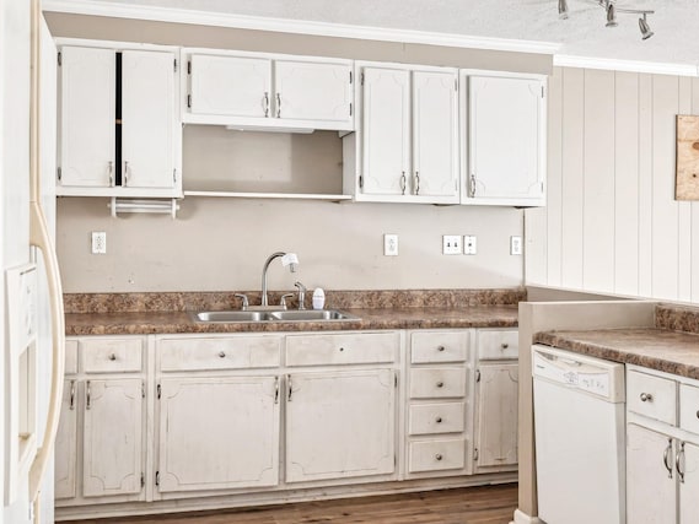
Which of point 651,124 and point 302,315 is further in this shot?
point 651,124

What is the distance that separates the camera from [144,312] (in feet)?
12.1

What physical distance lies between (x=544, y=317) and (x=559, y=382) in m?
0.31

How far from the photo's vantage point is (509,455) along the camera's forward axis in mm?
3630

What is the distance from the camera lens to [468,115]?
12.8 ft

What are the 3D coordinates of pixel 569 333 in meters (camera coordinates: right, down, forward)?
(0.87, 0.28, 2.90)

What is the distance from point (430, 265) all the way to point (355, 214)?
0.53 m

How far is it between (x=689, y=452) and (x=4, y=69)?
6.67 feet

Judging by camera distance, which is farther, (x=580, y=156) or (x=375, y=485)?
(x=580, y=156)

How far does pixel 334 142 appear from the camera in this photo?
13.1 feet

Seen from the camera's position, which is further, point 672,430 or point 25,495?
point 672,430

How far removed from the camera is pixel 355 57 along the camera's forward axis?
3936 mm

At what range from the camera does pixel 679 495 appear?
2180 millimetres

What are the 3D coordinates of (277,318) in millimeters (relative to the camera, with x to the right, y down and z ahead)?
(-366, 285, 3721)

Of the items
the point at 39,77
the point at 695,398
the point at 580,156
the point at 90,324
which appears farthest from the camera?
the point at 580,156

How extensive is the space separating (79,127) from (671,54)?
337cm

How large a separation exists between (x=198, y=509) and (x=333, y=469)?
631 millimetres

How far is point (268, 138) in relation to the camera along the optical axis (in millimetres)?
3898

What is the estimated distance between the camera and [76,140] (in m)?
3.36

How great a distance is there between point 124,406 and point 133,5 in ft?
6.26

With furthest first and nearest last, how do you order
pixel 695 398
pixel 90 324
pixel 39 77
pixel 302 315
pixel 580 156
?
1. pixel 580 156
2. pixel 302 315
3. pixel 90 324
4. pixel 695 398
5. pixel 39 77

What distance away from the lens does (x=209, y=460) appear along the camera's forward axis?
3247mm

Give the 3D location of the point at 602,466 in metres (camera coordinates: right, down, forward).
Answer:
(0.86, 0.70, 2.49)
